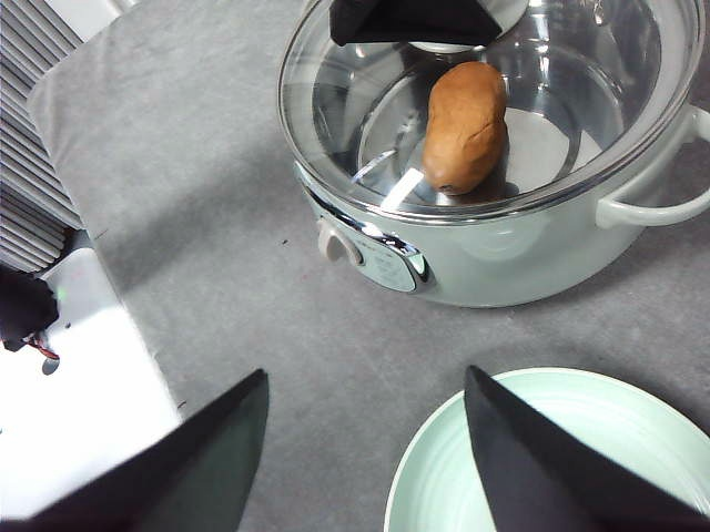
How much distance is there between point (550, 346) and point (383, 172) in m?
0.18

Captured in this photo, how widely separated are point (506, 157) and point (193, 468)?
351 millimetres

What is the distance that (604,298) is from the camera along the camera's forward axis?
0.35 m

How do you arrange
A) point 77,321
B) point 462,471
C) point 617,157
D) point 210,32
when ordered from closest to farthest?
point 617,157
point 462,471
point 77,321
point 210,32

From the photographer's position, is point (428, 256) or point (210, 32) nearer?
point (428, 256)

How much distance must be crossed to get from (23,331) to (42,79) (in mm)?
398

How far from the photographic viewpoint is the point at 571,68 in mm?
365

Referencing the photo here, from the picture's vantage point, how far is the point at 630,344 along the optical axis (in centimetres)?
33.0

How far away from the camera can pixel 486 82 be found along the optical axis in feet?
1.08

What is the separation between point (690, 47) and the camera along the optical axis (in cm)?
25.6

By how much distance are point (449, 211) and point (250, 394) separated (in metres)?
0.17

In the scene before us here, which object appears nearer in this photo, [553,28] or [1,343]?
[553,28]

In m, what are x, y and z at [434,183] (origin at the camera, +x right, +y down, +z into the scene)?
(0.047, -0.055, 0.339)

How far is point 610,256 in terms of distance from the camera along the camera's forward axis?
1.017 feet

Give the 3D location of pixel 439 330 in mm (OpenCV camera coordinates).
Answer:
(56, 49, 370)

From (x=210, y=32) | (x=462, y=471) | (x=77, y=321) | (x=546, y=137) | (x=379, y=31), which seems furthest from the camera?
(x=210, y=32)

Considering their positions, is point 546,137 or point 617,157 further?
point 546,137

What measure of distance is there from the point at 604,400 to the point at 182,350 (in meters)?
0.32

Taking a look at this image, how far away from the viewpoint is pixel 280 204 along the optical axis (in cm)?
46.7

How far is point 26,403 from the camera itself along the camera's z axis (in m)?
0.45

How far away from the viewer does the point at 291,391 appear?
38.3 centimetres

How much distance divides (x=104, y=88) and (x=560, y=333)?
0.60 metres

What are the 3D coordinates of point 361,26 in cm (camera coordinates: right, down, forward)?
(-0.2, -13.5, 28.4)
